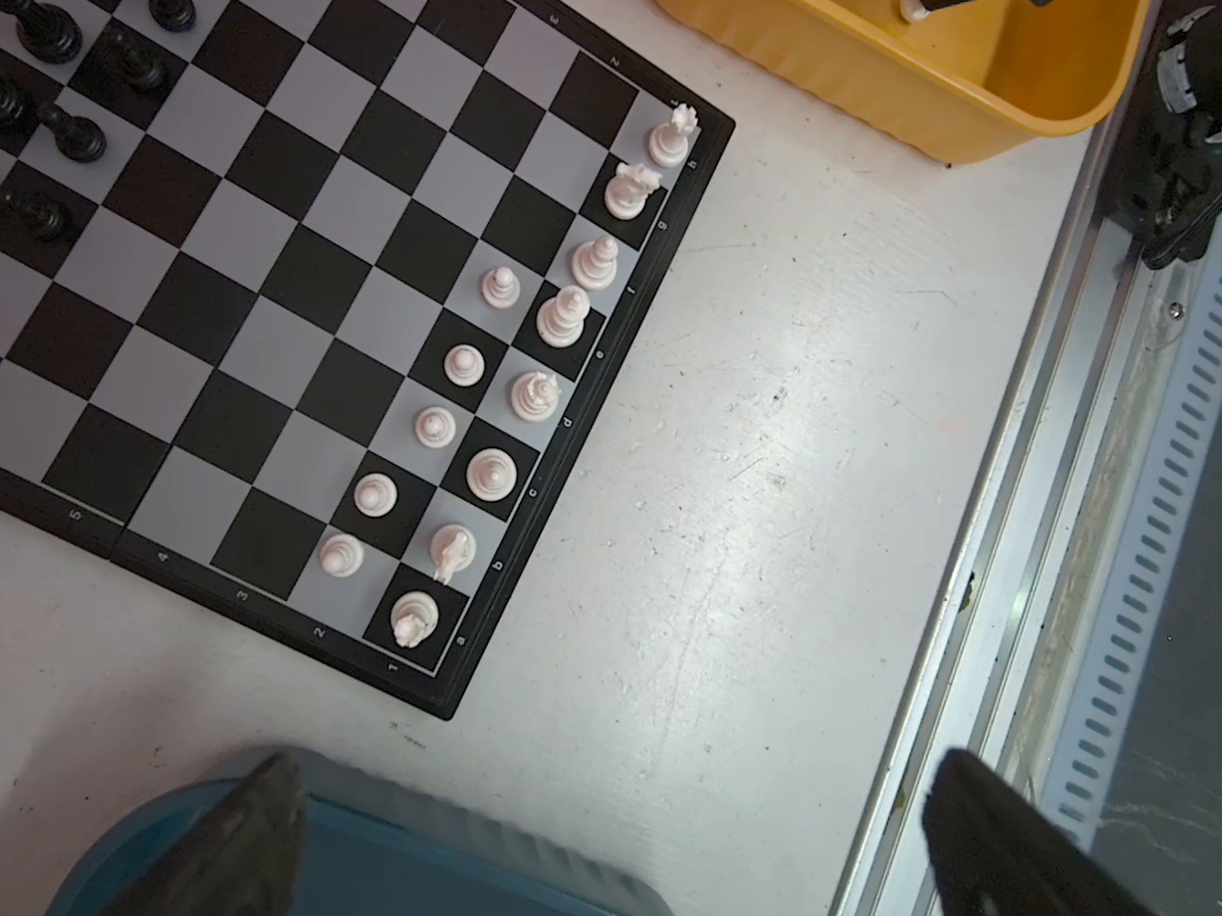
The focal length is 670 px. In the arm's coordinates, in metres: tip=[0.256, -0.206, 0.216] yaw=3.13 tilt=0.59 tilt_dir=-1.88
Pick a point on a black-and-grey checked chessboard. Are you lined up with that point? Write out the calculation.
Black-and-grey checked chessboard: at (158, 384)
Where the gripper would land: (514, 593)
Offset right in the picture ≈ -0.137 m
Offset up in the picture ≈ 0.079 m
Picture right, in the arm's axes = (cos(yaw), sin(yaw)) = (cos(3.13), sin(3.13)) = (-1.000, 0.012)
Picture up, in the arm's axes = (-sin(yaw), cos(yaw)) = (-0.012, -1.000)
Move = offset right * picture right + offset up * picture up = -0.137 * (-1.000, 0.012) + 0.079 * (-0.012, -1.000) = (0.136, -0.081) m
Goal = tip + move = (0.256, -0.206) + (0.136, -0.081) = (0.392, -0.287) m
Distance to move = sqrt(0.136^2 + (-0.081)^2) = 0.158 m
Lined up (within 0.02 m)? 0.158 >= 0.02, so no
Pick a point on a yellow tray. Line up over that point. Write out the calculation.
Yellow tray: at (941, 82)
Where the gripper would land: (514, 593)
Offset right in the picture ≈ 0.178 m
Offset up in the picture ≈ 0.202 m
Picture right, in the arm's axes = (cos(yaw), sin(yaw)) = (cos(3.13), sin(3.13)) = (-1.000, 0.012)
Picture up, in the arm's axes = (-sin(yaw), cos(yaw)) = (-0.012, -1.000)
Move = offset right * picture right + offset up * picture up = 0.178 * (-1.000, 0.012) + 0.202 * (-0.012, -1.000) = (-0.180, -0.200) m
Goal = tip + move = (0.256, -0.206) + (-0.180, -0.200) = (0.076, -0.406) m
Distance to move = sqrt((-0.180)^2 + (-0.200)^2) = 0.269 m
Lined up before the move (within 0.02 m)? 0.269 >= 0.02, so no
